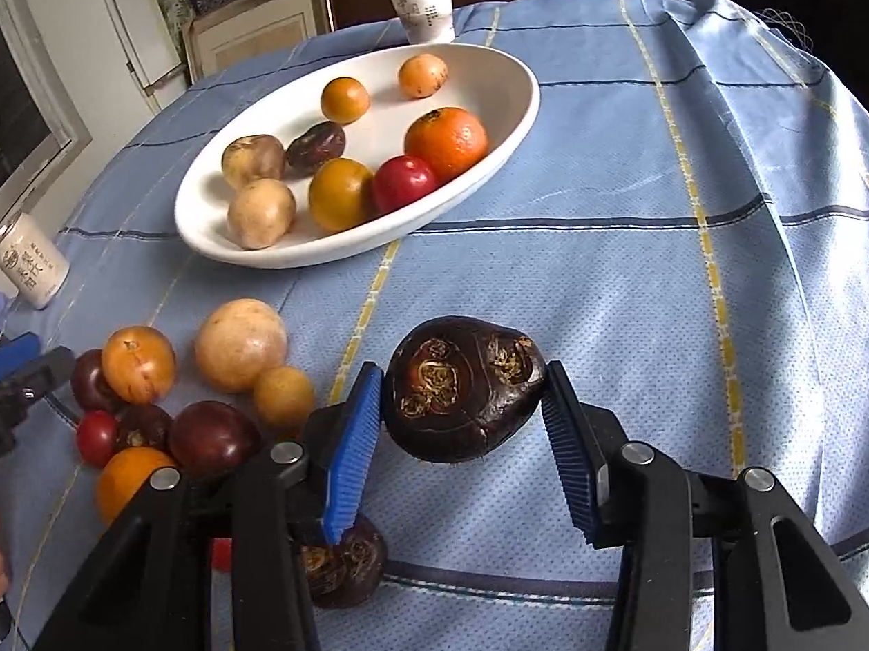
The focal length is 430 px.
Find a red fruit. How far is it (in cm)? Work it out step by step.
Location: (405, 179)
Opposite edges: (373, 194), (430, 166)
Span in pixels = √((430 - 373)² + (194 - 166)²) = 64 px
Physical span ≈ 3.0 cm
Distance = focal length × physical span / span in pixels = 430 × 3.0 / 64 = 20.2 cm
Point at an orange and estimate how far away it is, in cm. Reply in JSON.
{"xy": [447, 138], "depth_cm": 20.6}
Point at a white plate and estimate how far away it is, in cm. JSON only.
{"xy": [494, 85], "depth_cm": 28.8}
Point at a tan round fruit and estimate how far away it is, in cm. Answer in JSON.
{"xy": [240, 341], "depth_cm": 16.2}
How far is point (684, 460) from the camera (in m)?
0.12
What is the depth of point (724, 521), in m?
0.06
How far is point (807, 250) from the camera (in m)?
0.16
